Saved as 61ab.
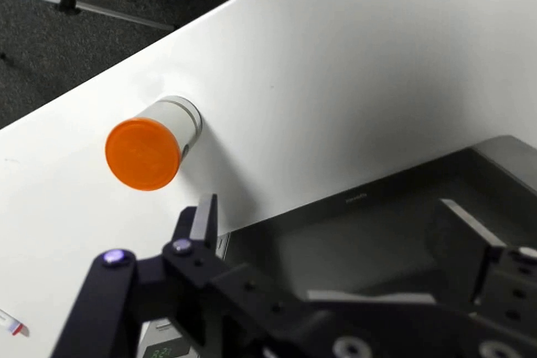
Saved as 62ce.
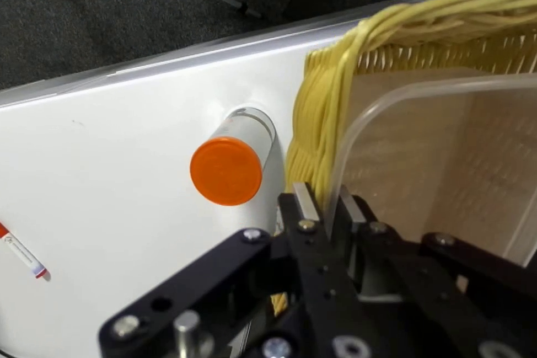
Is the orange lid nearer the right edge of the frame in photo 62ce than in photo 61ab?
yes

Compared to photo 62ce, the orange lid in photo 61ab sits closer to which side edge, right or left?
left

